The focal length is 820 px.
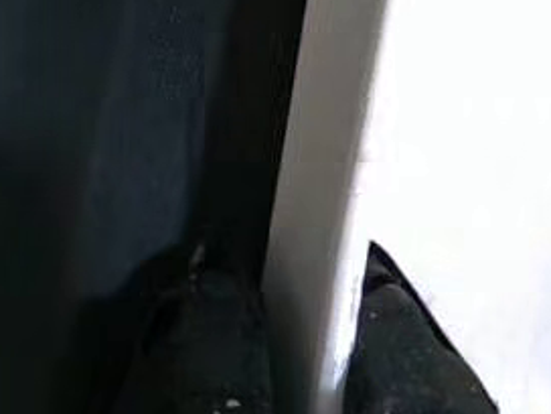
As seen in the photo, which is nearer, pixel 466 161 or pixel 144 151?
pixel 144 151

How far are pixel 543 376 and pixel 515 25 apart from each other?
0.209ft

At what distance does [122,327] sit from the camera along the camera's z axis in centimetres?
9.7

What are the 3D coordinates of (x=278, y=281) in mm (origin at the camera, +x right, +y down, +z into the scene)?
(0, 7, 84)

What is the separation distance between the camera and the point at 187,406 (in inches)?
2.56

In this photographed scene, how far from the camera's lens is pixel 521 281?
14.8 cm

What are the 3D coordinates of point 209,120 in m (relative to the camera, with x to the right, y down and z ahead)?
(-0.009, -0.011, 0.108)

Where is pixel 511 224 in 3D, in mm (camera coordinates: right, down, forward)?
(41, 3, 148)

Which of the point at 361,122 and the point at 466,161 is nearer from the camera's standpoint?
the point at 361,122

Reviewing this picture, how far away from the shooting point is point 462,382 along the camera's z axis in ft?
0.235

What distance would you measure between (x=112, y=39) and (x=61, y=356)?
4.0 cm

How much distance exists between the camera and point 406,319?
7.6 centimetres

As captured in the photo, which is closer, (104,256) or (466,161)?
(104,256)

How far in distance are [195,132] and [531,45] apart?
0.081m

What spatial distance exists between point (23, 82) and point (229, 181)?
0.095ft

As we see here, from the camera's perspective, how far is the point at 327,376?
73 mm

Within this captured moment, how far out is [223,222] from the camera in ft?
0.346

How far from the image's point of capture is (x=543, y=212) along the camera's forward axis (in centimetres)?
15.3

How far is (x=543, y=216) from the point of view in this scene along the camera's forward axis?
0.153 metres
